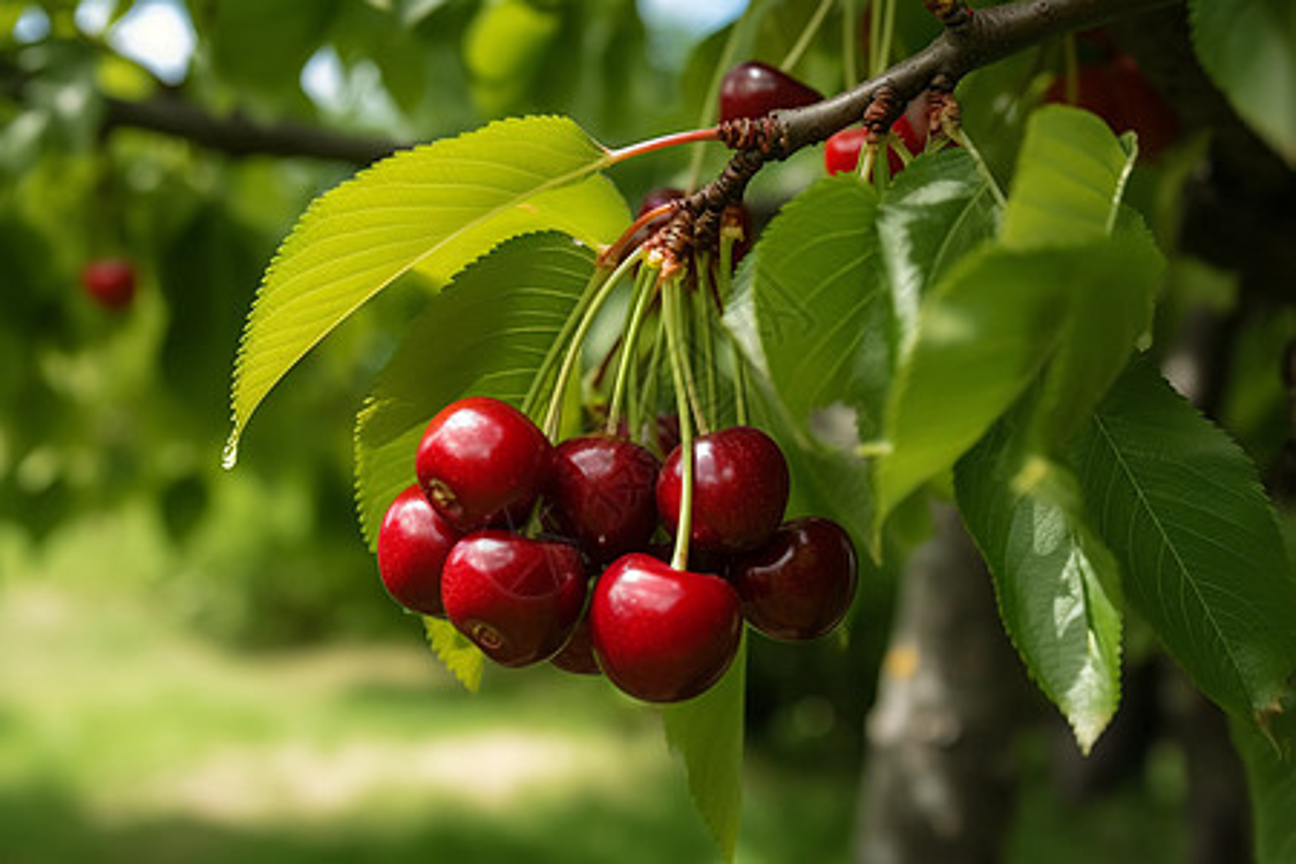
Find the true width of the cherry seen at <663, 629>.
2.4 centimetres.

Compute the real length of the cluster of cherries seen at <609, 548>.
7.6 centimetres.

What's your best estimate of how long the leaf stem seen at <663, 142> is?
1.9 centimetres.

Can you tell how far the cluster of cherries seen at <609, 548> is from the camera?
34.0 centimetres.

Please work out how wide the leaf stem seen at <663, 142> is.
0.2 centimetres.

Give me the depth of the cherry stem seen at <684, 421>.
33.2 centimetres.

